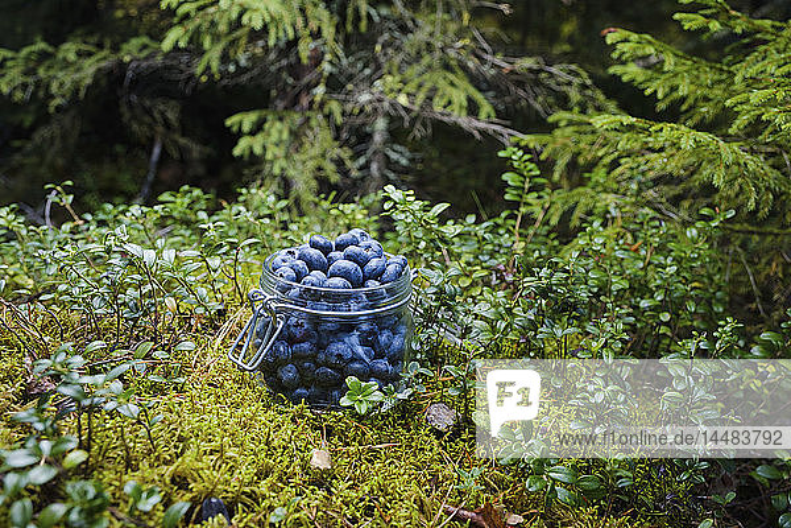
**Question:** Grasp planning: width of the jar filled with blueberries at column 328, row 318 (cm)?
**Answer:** Approximately 10.9 cm.

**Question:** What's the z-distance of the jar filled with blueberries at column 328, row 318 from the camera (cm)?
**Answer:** It's 52.6 cm away.

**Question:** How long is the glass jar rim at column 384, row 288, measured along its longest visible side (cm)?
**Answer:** Approximately 9.7 cm.

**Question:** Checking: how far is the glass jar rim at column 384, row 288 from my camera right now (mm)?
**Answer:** Somewhere near 526 mm.

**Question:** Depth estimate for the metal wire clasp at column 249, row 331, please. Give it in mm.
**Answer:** The metal wire clasp at column 249, row 331 sits about 568 mm away.

